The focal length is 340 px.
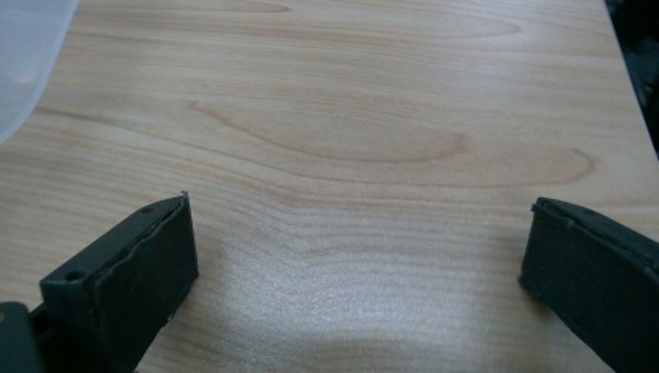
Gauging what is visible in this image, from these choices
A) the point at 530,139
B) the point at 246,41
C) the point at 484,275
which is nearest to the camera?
the point at 484,275

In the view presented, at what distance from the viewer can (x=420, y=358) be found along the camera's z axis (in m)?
0.09

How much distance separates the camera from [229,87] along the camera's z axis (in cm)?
12.7

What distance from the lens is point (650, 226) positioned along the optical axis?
0.333ft

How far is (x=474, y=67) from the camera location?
13.1 cm

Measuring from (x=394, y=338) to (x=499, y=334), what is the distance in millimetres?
28

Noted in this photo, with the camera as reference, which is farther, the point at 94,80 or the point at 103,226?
the point at 94,80

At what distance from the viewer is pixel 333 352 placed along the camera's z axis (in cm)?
8.6

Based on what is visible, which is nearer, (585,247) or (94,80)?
(585,247)

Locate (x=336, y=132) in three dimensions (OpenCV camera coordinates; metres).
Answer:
(0.003, -0.018, 0.117)

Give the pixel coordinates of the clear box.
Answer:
(27, 62)

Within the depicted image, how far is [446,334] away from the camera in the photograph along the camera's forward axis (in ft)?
0.29

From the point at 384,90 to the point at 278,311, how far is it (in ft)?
0.28

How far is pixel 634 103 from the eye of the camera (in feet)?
0.40

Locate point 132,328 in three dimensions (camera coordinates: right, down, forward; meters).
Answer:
(-0.036, 0.026, 0.061)

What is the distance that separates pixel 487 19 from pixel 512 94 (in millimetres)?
42

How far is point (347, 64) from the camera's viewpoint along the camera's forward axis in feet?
0.43

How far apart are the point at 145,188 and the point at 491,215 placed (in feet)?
0.36
